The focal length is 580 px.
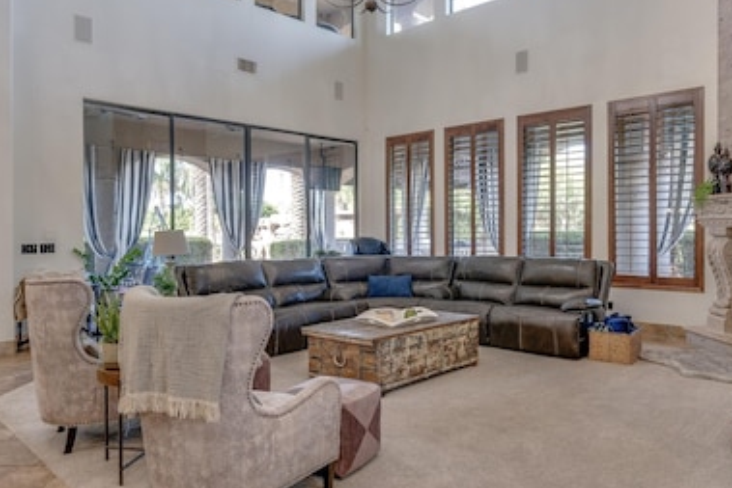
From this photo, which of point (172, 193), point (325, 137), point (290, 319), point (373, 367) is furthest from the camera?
point (325, 137)

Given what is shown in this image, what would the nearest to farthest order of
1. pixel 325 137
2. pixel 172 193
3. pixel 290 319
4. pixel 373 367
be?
pixel 373 367 < pixel 290 319 < pixel 172 193 < pixel 325 137

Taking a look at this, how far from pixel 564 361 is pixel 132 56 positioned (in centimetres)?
622

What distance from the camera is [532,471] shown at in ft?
10.4

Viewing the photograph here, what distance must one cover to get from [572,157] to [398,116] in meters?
3.17

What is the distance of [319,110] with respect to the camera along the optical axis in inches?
372

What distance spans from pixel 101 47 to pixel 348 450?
20.0 ft

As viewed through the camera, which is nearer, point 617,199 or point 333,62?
point 617,199

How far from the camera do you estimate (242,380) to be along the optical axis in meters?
2.35

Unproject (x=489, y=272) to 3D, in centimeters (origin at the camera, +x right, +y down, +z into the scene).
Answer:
(155, 36, 719)

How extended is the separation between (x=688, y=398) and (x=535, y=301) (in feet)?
7.21

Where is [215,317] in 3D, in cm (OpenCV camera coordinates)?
(-58, 28, 229)

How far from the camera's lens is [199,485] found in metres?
2.40

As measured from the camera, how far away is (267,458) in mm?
2492

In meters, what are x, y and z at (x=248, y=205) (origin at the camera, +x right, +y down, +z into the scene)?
(-1.72, -0.57, 8.58)

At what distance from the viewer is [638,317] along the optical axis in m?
7.00

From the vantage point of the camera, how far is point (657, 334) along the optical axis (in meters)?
6.83

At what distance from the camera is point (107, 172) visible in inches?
283

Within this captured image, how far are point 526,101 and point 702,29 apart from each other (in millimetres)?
2302

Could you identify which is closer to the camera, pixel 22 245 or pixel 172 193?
pixel 22 245

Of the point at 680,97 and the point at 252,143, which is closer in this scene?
the point at 680,97

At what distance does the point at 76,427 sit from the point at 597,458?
314cm

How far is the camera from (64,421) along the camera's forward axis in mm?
3569
